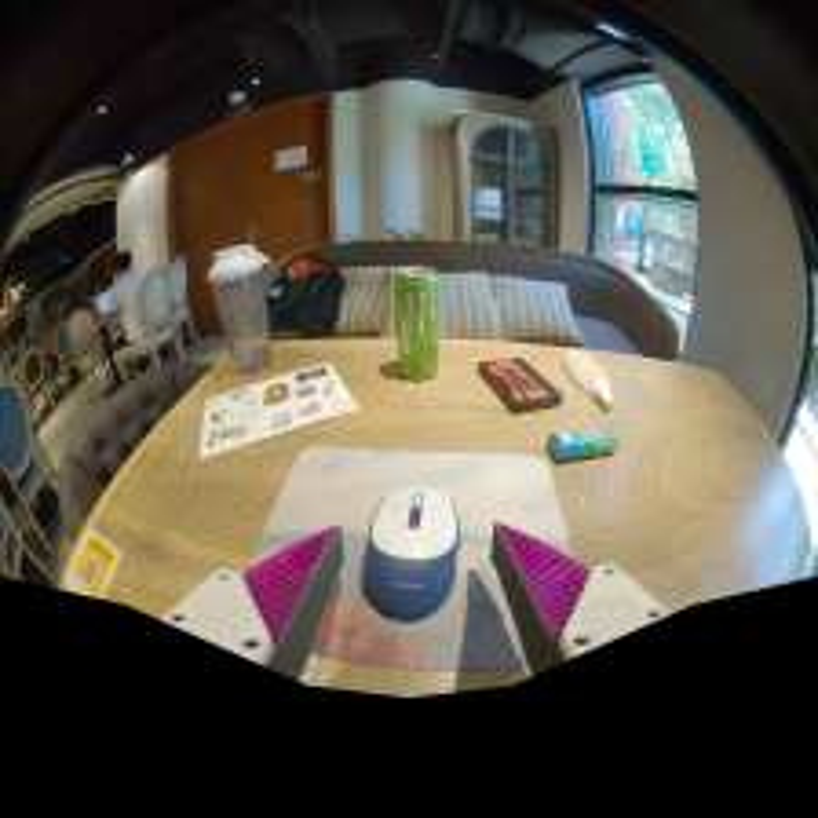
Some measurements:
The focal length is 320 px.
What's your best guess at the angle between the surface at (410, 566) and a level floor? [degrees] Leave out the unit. 26
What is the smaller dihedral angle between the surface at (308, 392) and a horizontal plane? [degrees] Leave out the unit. 1
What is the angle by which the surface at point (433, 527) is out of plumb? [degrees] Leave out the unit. 78
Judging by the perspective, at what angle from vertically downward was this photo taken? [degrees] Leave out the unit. 55
